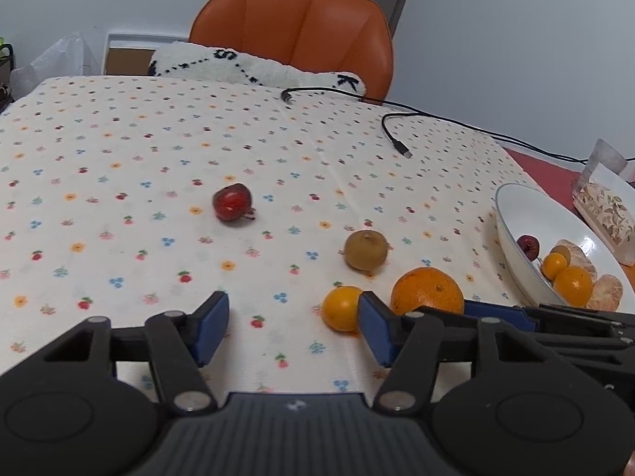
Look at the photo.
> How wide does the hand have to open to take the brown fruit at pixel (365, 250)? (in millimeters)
roughly 27 millimeters
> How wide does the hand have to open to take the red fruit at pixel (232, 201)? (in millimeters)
roughly 24 millimeters
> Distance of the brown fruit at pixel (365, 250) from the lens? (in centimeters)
roughly 20.9 centimeters
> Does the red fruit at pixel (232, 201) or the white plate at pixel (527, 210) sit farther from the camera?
the white plate
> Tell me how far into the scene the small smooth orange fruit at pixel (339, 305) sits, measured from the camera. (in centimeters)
roughly 17.3 centimeters
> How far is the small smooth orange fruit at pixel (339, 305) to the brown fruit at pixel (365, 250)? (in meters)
roughly 0.048 meters
